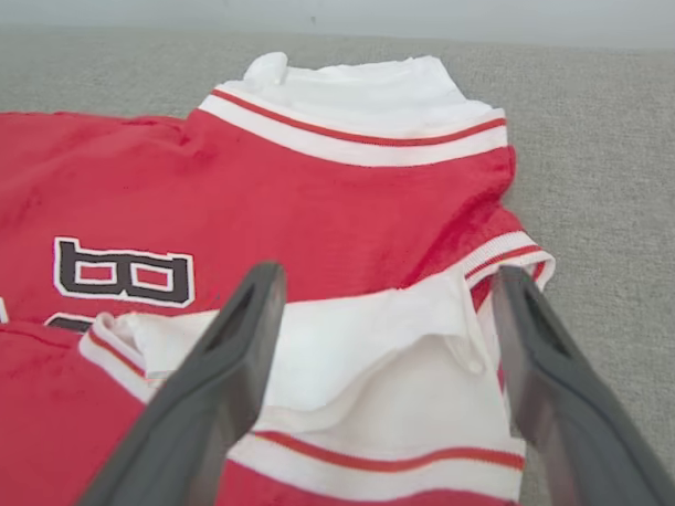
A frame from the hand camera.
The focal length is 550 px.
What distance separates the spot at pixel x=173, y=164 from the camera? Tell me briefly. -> 26.9 cm.
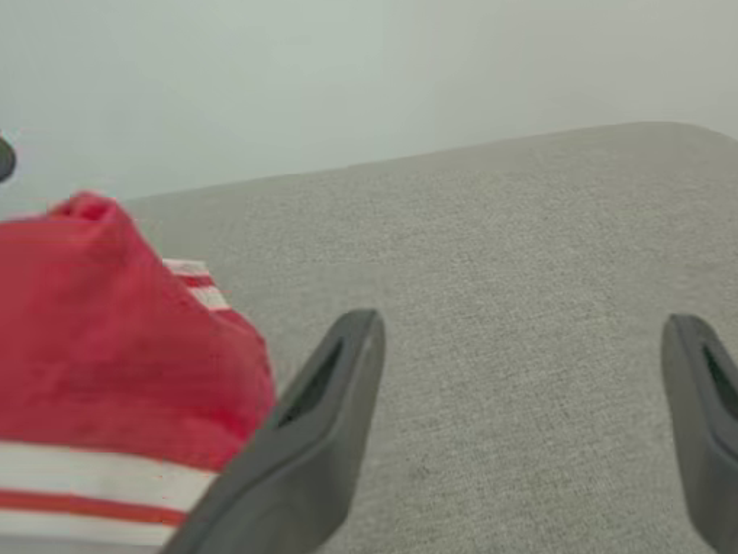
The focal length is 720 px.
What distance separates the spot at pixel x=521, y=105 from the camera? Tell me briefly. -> 69.3 cm.
